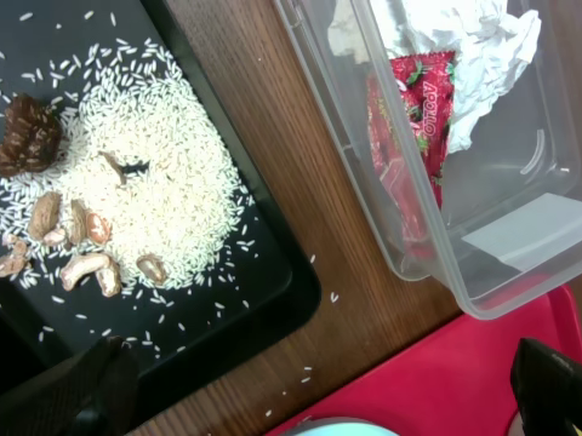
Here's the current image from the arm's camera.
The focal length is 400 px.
Prompt: sideways + vertical offset from gripper axis to the red wrapper
A. 6.3 cm to the left, 4.7 cm down
B. 6.3 cm to the left, 4.7 cm up
C. 6.3 cm to the right, 4.7 cm up
D. 6.3 cm to the right, 4.7 cm down
Response: C

Prompt: How should the TCP move, along its own three axes, to reach the red tray @ (438,391)?
A. 10.0 cm to the right, 21.7 cm down, 17.3 cm forward
B. 10.0 cm to the left, 21.7 cm down, 17.3 cm forward
C. 10.0 cm to the right, 21.7 cm up, 17.3 cm forward
D. 10.0 cm to the left, 21.7 cm up, 17.3 cm forward
Response: A

Prompt: Looking down the gripper's axis, how far ahead of the tips is the black tray @ (224,338)?
A. 4.3 cm
B. 13.9 cm
C. 7.7 cm
Response: B

Prompt: Q: lateral offset of the black tray @ (224,338) from the end effector's fingertips.
A. 7.0 cm to the right
B. 7.0 cm to the left
Response: B

Prompt: Checking: how far is the red wrapper from my camera right now?
A. 5.7 cm
B. 25.3 cm
C. 12.0 cm
Response: B

